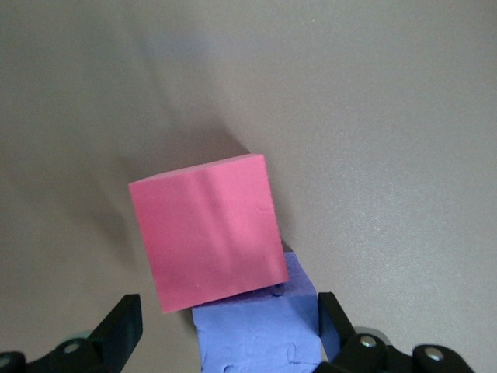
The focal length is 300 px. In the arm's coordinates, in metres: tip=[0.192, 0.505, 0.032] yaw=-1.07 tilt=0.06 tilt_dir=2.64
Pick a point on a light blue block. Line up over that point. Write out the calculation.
Light blue block: pixel (261, 330)
Where the gripper would land: (230, 297)
Gap right in the picture ~ 0.016 m
Gap up in the picture ~ -0.004 m
Picture right, in the arm's axes = (cos(yaw), sin(yaw)) = (cos(-1.07), sin(-1.07)) = (0.480, -0.877)
Picture up, in the arm's axes = (-sin(yaw), cos(yaw)) = (0.877, 0.480)
Move = gap right * picture right + gap up * picture up = 0.016 * (0.480, -0.877) + (-0.004) * (0.877, 0.480) = (0.004, -0.016) m
New position = tip + move = (0.192, 0.505) + (0.004, -0.016) = (0.196, 0.489) m
Distance to move = sqrt(0.004**2 + (-0.016)**2) = 0.016 m
Lined up before moving (within 0.02 m)? 0.016 < 0.02, so yes
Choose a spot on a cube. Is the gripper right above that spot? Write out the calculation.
Cube: pixel (206, 217)
Where the gripper would land: (230, 297)
Gap right in the picture ~ -0.008 m
Gap up in the picture ~ 0.051 m
Picture right, in the arm's axes = (cos(yaw), sin(yaw)) = (cos(-1.07), sin(-1.07)) = (0.480, -0.877)
Picture up, in the arm's axes = (-sin(yaw), cos(yaw)) = (0.877, 0.480)
Move = gap right * picture right + gap up * picture up = -0.008 * (0.480, -0.877) + 0.051 * (0.877, 0.480) = (0.041, 0.031) m
New position = tip + move = (0.192, 0.505) + (0.041, 0.031) = (0.233, 0.536) m
Distance to move = sqrt(0.041**2 + 0.031**2) = 0.051 m
Lined up (within 0.02 m)? 0.051 >= 0.02, so no
